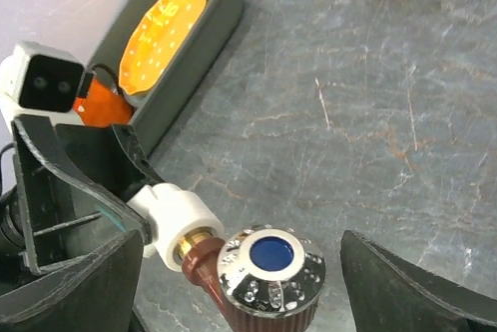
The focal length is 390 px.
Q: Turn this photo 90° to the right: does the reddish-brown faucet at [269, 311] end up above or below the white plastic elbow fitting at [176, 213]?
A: below
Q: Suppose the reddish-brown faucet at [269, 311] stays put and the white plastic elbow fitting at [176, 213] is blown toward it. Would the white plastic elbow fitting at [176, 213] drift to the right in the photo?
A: yes
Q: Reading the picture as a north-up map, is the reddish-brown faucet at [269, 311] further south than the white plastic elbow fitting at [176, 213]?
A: yes
